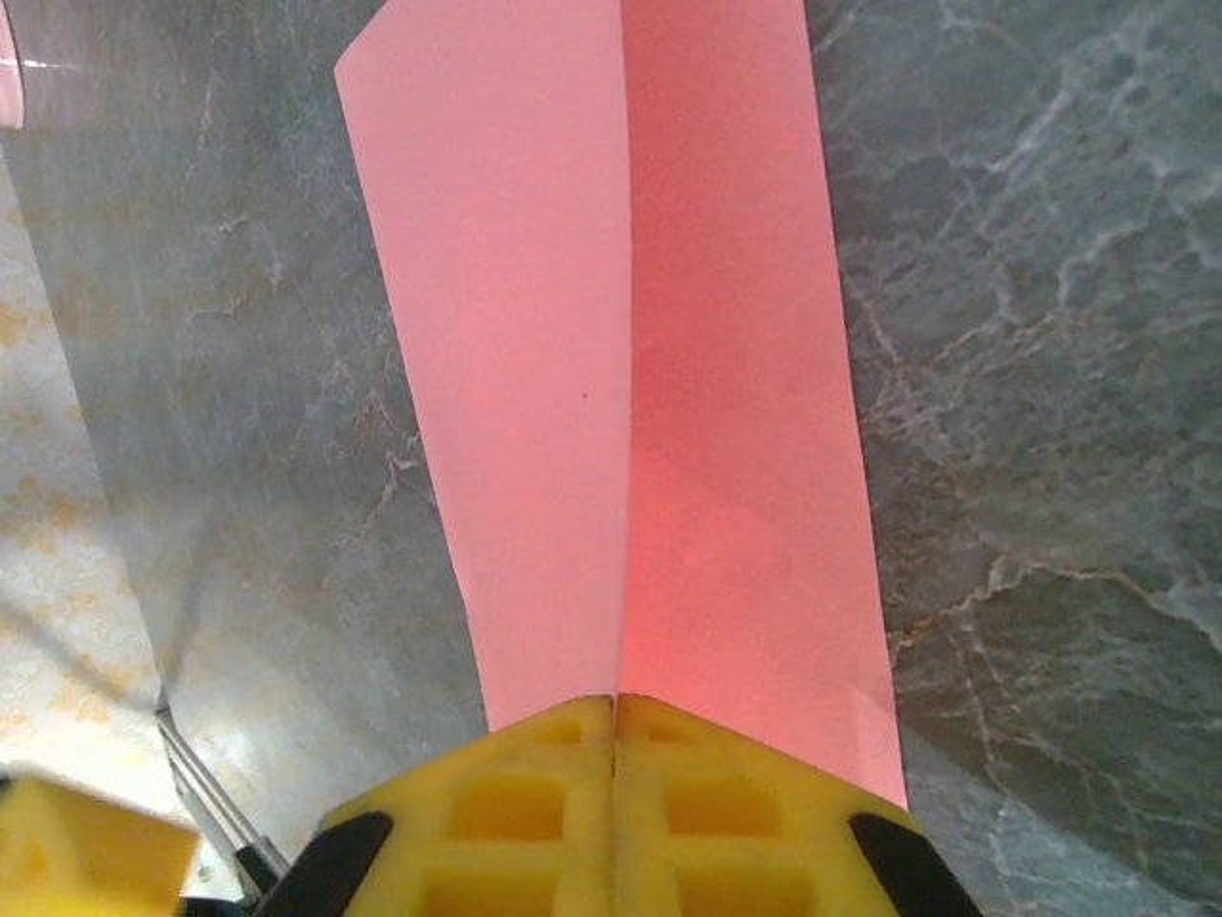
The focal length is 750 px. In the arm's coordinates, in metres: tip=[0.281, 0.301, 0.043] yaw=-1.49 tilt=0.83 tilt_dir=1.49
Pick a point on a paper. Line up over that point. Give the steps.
Paper: pixel (629, 383)
Spot straight below the gripper: (741, 658)
Error right in the picture: about -0.023 m
Error up in the picture: about 0.037 m
Picture right, in the arm's axes = (cos(yaw), sin(yaw)) = (cos(-1.49), sin(-1.49)) = (0.081, -0.997)
Picture up, in the arm's axes = (-sin(yaw), cos(yaw)) = (0.997, 0.081)
Move = error right * picture right + error up * picture up = -0.023 * (0.081, -0.997) + 0.037 * (0.997, 0.081) = (0.035, 0.026) m
Goal = tip + move = (0.281, 0.301) + (0.035, 0.026) = (0.316, 0.327) m
Length of the move = sqrt(0.035^2 + 0.026^2) = 0.044 m
Lined up to begin with (within 0.02 m)? 0.044 >= 0.02, so no
